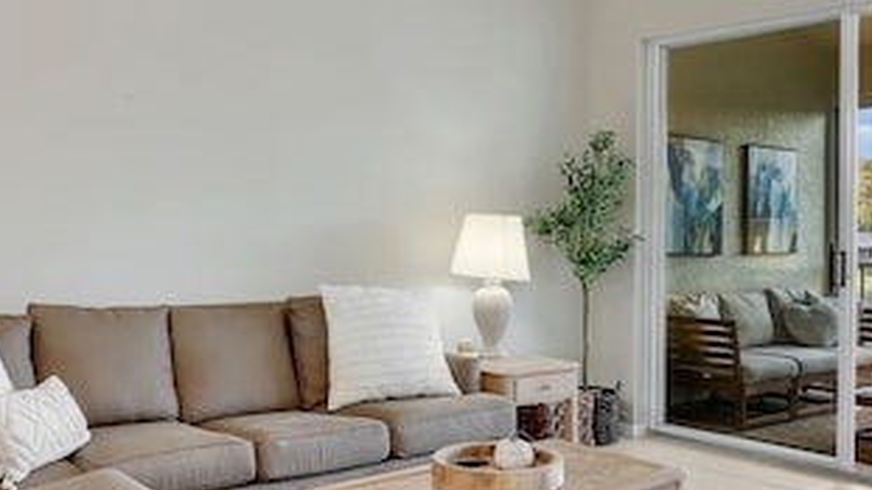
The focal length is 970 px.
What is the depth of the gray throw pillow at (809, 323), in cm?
520.7
